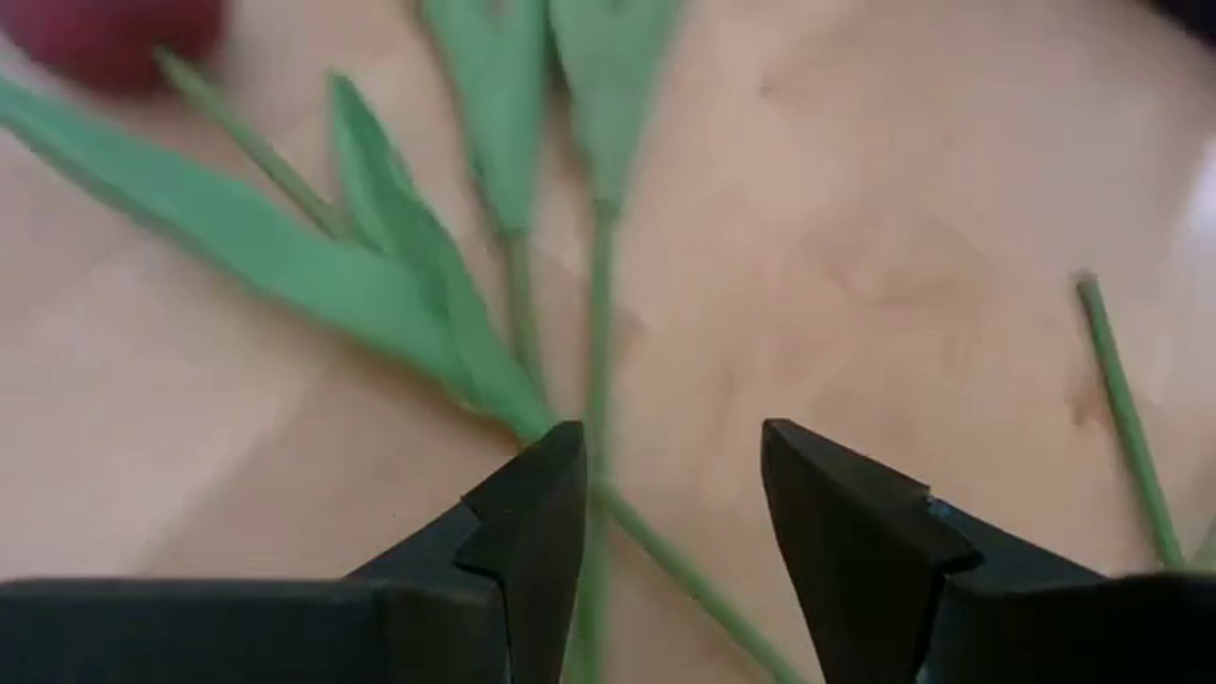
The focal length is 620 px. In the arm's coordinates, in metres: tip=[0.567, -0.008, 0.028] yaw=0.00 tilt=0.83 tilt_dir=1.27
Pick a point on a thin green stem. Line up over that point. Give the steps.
Thin green stem: pixel (597, 361)
Going straight down, the gripper lands at: (626, 484)
Gap right in the image ≈ -0.007 m
Gap up in the image ≈ 0.027 m
Image right, in the arm's axes = (cos(yaw), sin(yaw)) = (cos(0.00), sin(0.00)) = (1.000, 0.000)
Image up, in the arm's axes = (-sin(yaw), cos(yaw)) = (0.000, 1.000)
Move = gap right * image right + gap up * image up = -0.007 * (1.000, 0.000) + 0.027 * (0.000, 1.000) = (-0.007, 0.027) m
Target = tip + move = (0.567, -0.008) + (-0.007, 0.027) = (0.560, 0.019) m
Distance to move = sqrt((-0.007)^2 + 0.027^2) = 0.028 m
Lined up already (within 0.02 m)? 0.028 >= 0.02, so no
